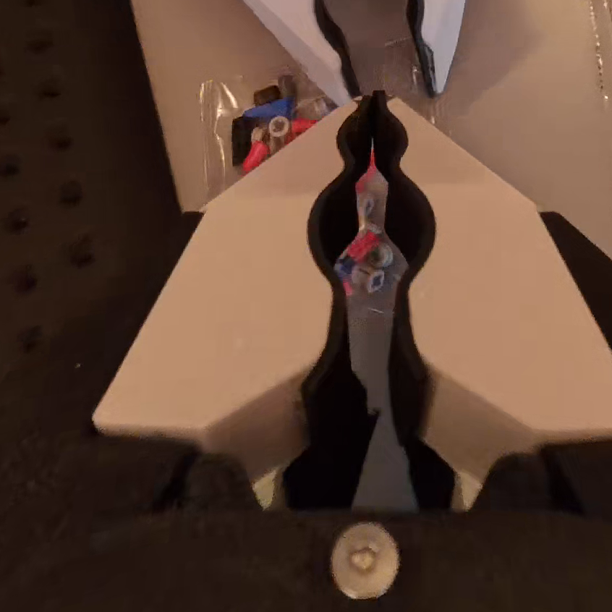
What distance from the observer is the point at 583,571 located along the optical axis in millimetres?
54

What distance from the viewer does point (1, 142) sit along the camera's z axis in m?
0.22

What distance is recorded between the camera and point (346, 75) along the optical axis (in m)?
0.16

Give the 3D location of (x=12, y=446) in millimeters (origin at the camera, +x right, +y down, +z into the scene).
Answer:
(-30, 13, 71)

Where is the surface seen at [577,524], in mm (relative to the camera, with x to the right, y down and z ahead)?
(24, 18, 56)

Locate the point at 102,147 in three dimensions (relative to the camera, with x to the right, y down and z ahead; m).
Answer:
(-0.071, -0.058, 0.205)

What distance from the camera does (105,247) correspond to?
20.1 cm

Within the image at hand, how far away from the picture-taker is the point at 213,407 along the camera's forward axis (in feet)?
0.24

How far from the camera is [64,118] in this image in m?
0.21

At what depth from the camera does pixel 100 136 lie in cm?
20.5

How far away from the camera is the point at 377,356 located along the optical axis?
0.18m

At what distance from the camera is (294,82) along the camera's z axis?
19.3cm
